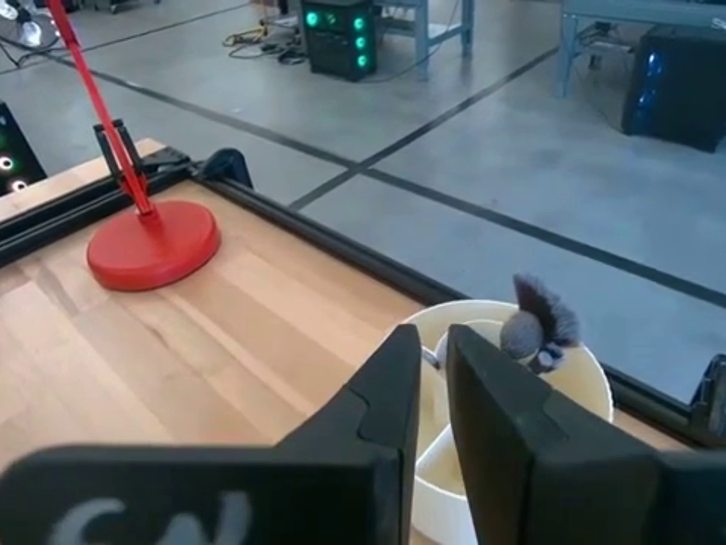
Checking: how far is the spot at 336,28 from my camera right now in metres? Number only. Answer: 3.37
Between the spot at 670,199 and the spot at 525,24, what's closest to the camera? Answer: spot at 670,199
If you measured from the camera, would the spot at 253,31 or the spot at 667,361 be closer? Answer: spot at 667,361
How far is the spot at 646,176 located from the spot at 670,199 in metres? Number only. Answer: 0.20
what is distance of the spot at 381,418 to the camera
Use metres. Number only. Answer: 0.07
5 m — is the spot at 646,176 closer than that to the camera? Answer: yes
